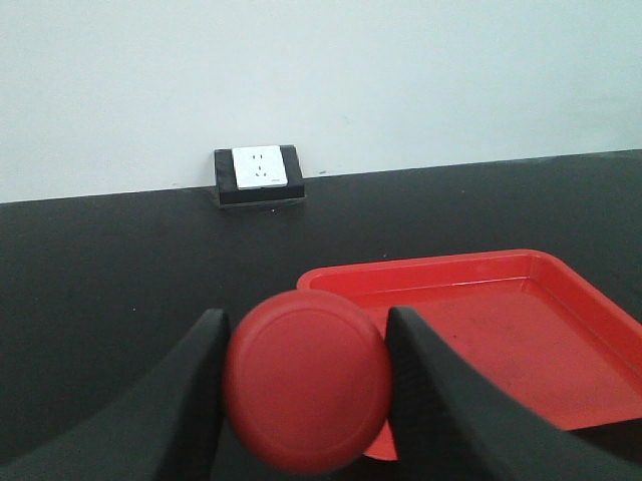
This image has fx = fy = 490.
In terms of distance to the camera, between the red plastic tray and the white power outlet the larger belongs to the white power outlet.
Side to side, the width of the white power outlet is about 0.09 metres.
